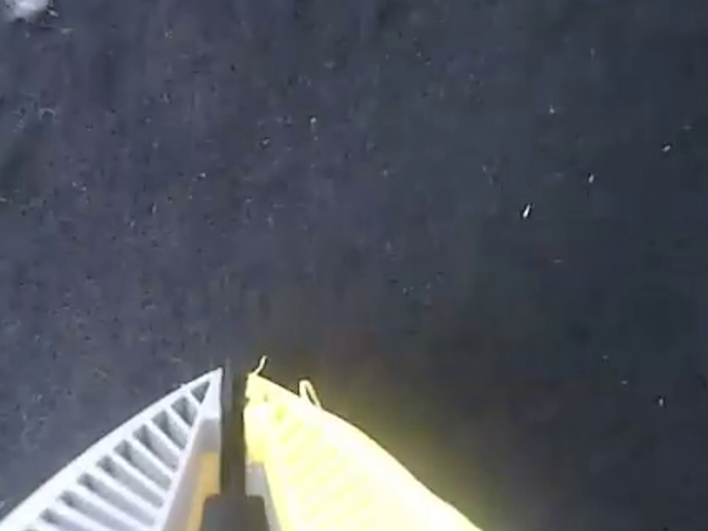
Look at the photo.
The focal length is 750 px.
[INFO] the spot at pixel column 394, row 7 distance to camera: 148 millimeters.
[INFO] the spot at pixel column 657, row 287 camera depth: 143 millimeters.
[INFO] measured distance the spot at pixel column 493, row 73 to the spot at pixel column 394, row 7: 23 millimeters.
[INFO] distance from camera to the spot at pixel column 346, row 239: 143 millimeters.
[INFO] dist the spot at pixel column 108, row 110 to the spot at pixel column 252, row 282: 44 millimeters.
[INFO] the spot at pixel column 493, row 73 depth (from camera): 147 millimeters.
[INFO] direct distance the spot at pixel column 285, row 177–the spot at pixel column 657, row 287: 72 millimeters.
[INFO] the spot at pixel column 285, row 177 camera depth: 144 millimeters.
